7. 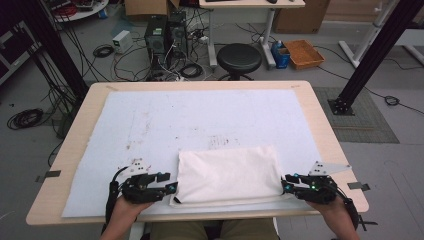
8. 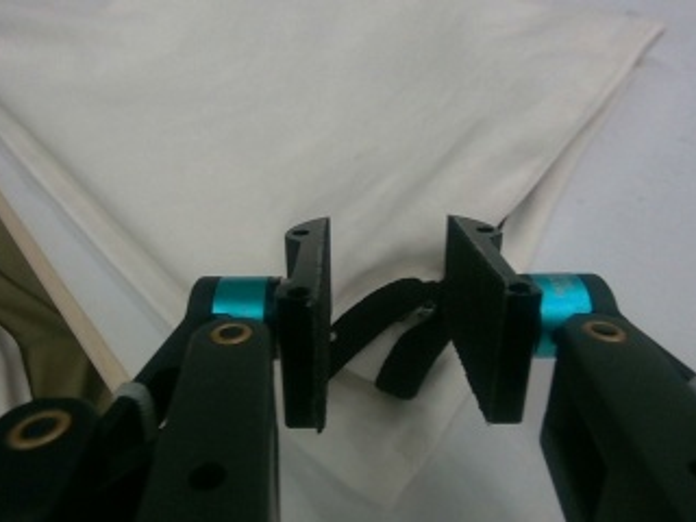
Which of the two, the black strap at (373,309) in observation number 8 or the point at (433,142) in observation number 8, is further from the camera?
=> point at (433,142) in observation number 8
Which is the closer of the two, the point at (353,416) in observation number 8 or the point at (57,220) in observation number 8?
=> point at (353,416) in observation number 8
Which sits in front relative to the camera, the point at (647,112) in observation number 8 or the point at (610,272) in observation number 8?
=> point at (610,272) in observation number 8
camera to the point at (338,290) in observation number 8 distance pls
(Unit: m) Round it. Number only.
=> 0.14
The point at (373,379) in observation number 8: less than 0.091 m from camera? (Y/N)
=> N.
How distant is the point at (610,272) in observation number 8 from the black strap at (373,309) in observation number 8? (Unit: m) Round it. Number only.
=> 0.07
